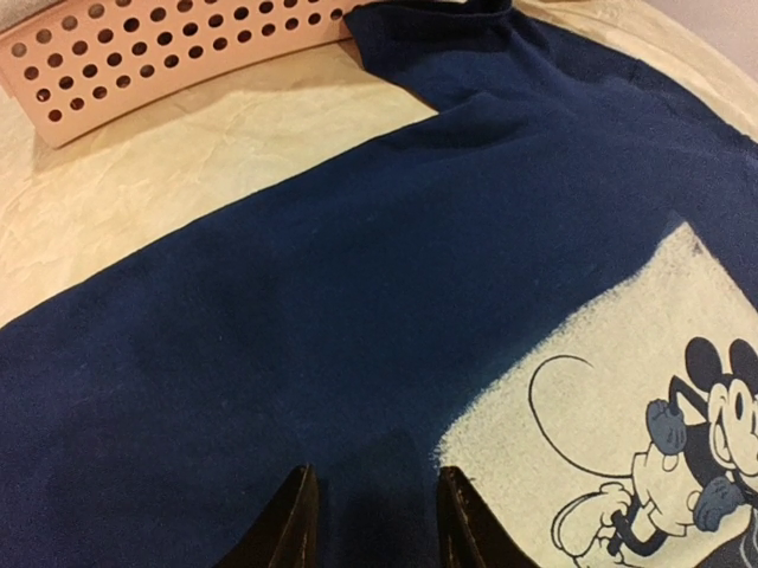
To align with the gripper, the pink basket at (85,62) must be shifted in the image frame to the right.
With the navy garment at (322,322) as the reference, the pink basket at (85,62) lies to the left in the picture.
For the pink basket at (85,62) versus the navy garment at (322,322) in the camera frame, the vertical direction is up.
